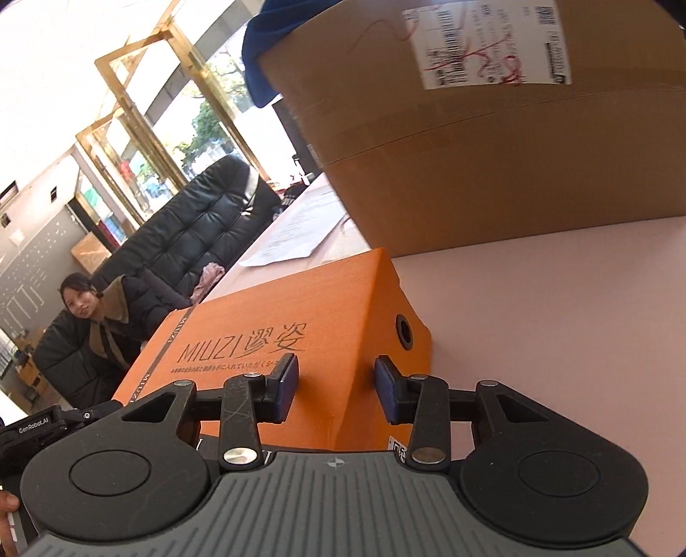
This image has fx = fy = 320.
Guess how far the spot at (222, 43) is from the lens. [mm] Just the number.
2256
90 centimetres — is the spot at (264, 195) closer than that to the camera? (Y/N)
N
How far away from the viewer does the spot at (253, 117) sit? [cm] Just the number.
241.4
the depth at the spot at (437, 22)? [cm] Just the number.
18.4
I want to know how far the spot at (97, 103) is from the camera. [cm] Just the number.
266.5
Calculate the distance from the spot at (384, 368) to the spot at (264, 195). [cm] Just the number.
210.0
